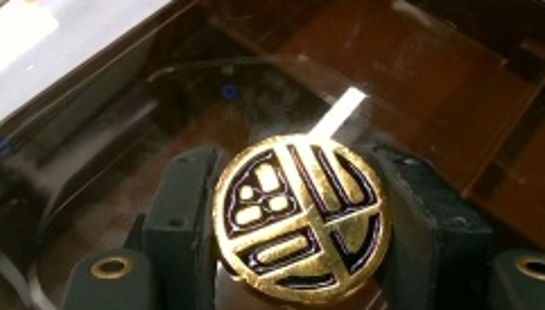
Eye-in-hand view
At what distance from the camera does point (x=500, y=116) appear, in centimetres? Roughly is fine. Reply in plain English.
Seen from the camera, point (x=500, y=116) lies at a depth of 25 cm.
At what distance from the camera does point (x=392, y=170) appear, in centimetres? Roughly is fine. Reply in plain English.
Seen from the camera, point (x=392, y=170) lies at a depth of 9 cm.
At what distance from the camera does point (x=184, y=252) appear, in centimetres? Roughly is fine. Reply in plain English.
Seen from the camera, point (x=184, y=252) lies at a depth of 7 cm.
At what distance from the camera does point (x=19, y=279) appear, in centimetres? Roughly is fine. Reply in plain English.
Seen from the camera, point (x=19, y=279) lies at a depth of 18 cm.
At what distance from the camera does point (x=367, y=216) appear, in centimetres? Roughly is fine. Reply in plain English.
Seen from the camera, point (x=367, y=216) lies at a depth of 9 cm.
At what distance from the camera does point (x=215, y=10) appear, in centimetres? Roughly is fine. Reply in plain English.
Seen from the camera, point (x=215, y=10) lies at a depth of 22 cm.
